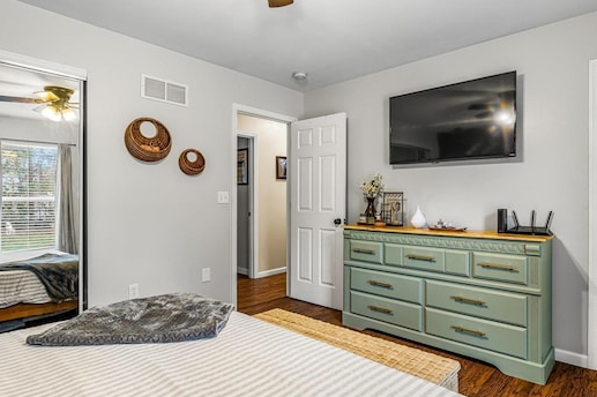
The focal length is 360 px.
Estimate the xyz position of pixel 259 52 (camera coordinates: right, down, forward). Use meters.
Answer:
(-0.34, -1.30, 3.23)

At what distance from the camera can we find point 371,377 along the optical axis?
3.61 feet

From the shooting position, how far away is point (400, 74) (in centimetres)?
344

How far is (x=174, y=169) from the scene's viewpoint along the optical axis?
3280 mm

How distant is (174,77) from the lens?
3304 mm

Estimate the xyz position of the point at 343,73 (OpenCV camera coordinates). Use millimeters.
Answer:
(477, -1297, 3701)

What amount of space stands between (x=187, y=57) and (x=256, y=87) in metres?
0.78

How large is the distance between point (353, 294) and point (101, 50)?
2.88 meters

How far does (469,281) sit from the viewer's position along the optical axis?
2.47 m

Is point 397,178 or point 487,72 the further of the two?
point 397,178

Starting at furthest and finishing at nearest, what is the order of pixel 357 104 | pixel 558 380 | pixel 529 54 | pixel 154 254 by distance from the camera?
pixel 357 104, pixel 154 254, pixel 529 54, pixel 558 380

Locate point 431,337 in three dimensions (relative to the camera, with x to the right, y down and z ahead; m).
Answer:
(1.04, 1.09, 2.67)

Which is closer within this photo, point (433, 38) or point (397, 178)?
point (433, 38)

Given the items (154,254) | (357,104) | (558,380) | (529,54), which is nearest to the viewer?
(558,380)

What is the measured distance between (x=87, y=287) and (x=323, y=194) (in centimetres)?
229

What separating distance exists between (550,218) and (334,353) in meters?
2.15

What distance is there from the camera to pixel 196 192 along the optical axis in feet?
11.2

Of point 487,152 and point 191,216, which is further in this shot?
point 191,216

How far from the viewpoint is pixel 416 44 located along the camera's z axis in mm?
2961

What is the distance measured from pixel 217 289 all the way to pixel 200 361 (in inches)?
93.2

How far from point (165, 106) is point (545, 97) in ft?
10.1

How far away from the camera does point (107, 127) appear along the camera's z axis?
2910mm

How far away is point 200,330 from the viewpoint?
1.46 m
